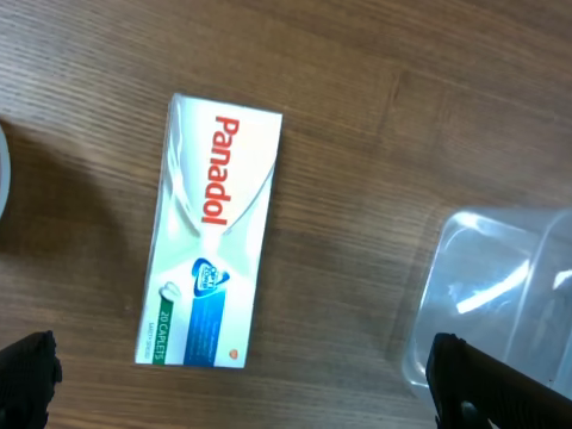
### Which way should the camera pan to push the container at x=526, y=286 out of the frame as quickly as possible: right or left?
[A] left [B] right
[A]

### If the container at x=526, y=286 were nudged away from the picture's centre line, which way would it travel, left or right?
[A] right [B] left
[A]

